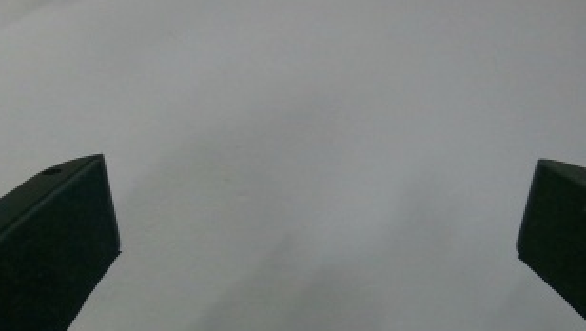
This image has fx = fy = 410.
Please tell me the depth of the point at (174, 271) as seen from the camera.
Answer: Its depth is about 14.1 cm.
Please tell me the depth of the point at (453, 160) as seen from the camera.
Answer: Its depth is about 15.9 cm.
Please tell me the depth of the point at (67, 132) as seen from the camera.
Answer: Its depth is about 17.7 cm.
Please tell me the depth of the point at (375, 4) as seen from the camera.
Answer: Its depth is about 21.0 cm.
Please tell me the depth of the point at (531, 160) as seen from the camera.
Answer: Its depth is about 15.7 cm.
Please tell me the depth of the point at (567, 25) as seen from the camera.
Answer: Its depth is about 19.5 cm.
